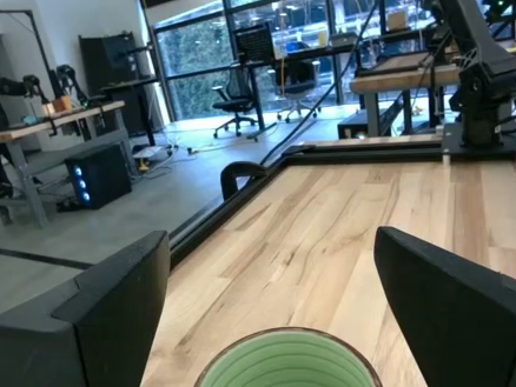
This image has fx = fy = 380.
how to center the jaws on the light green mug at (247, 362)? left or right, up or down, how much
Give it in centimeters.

left 0.4 and down 9.2

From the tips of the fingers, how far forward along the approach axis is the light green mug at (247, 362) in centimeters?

4.7

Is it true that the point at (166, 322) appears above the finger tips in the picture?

no

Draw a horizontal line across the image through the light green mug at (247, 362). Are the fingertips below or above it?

above

